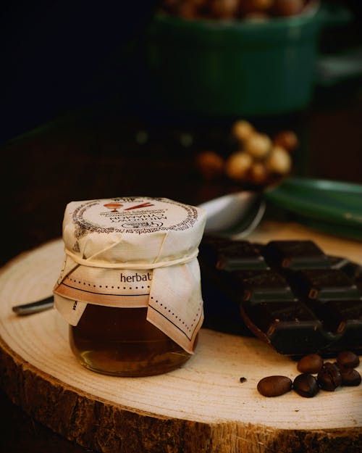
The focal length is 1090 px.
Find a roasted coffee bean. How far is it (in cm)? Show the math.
Pixel: (274, 385)
Opposite edges: (257, 388), (292, 383)
Apparent size = sqrt((292 - 257)^2 + (388 - 383)^2) = 35 px
Physical size ≈ 1.1 cm
Depth = focal length * physical size / apparent size = 1090 * 1.1 / 35 = 34.3 cm
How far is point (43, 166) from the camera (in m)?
0.67
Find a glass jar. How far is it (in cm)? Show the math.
Pixel: (123, 343)
Opposite edges: (69, 328), (187, 359)
Apparent size = sqrt((187 - 69)^2 + (359 - 328)^2) = 122 px
Physical size ≈ 4.0 cm
Depth = focal length * physical size / apparent size = 1090 * 4.0 / 122 = 35.7 cm
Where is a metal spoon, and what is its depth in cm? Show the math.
Pixel: (234, 214)
Opposite edges: (206, 221), (265, 206)
Apparent size = sqrt((265 - 206)^2 + (221 - 206)^2) = 61 px
Physical size ≈ 2.7 cm
Depth = focal length * physical size / apparent size = 1090 * 2.7 / 61 = 48.2 cm
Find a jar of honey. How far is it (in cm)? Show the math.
Pixel: (132, 284)
Opposite edges: (132, 197), (132, 375)
Apparent size = 375 - 197 = 178 px
Physical size ≈ 5.8 cm
Depth = focal length * physical size / apparent size = 1090 * 5.8 / 178 = 35.5 cm
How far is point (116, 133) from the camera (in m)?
0.74
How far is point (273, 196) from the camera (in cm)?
50.5
